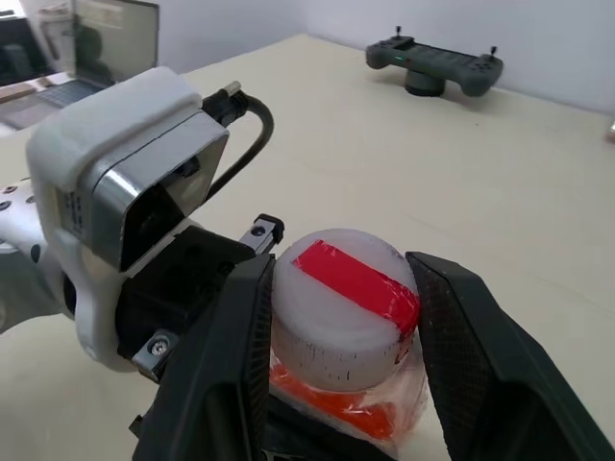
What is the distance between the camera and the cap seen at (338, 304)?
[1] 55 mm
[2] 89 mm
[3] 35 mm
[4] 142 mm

2

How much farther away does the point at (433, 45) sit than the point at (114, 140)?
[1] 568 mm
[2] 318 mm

1

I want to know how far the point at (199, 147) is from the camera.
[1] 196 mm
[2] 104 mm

2

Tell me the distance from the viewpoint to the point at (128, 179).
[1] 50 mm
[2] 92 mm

2

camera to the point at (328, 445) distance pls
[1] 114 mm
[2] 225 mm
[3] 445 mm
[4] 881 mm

1

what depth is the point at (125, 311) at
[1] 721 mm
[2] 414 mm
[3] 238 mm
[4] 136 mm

4

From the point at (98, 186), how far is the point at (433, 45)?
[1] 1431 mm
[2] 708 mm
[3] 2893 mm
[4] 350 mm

2

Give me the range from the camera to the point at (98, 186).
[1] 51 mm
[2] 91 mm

2

